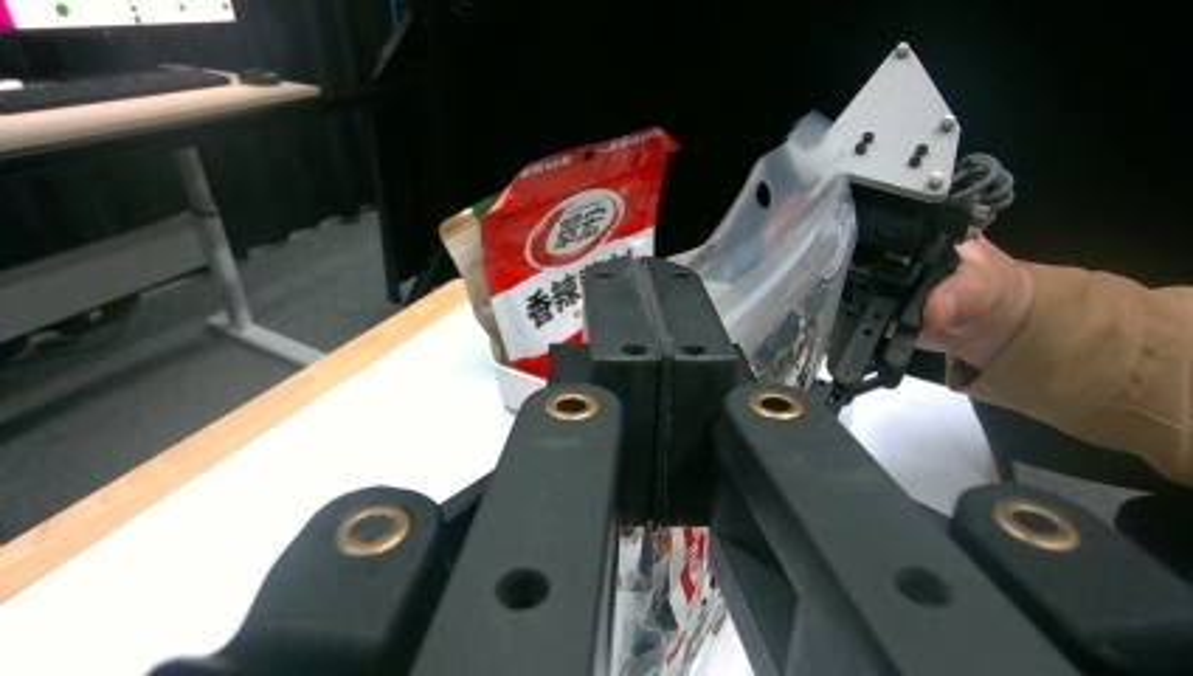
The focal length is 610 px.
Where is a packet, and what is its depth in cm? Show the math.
Location: (569, 218)
Endpoints: (496, 321), (652, 128)
Size in pixels = sqrt((652 - 496)^2 + (321 - 128)^2) = 248 px
True size: about 17.6 cm
Depth = focal length * true size / size in pixels = 610 * 17.6 / 248 = 43.3 cm
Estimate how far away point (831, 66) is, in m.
0.891
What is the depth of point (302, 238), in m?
2.518
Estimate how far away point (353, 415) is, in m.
0.504
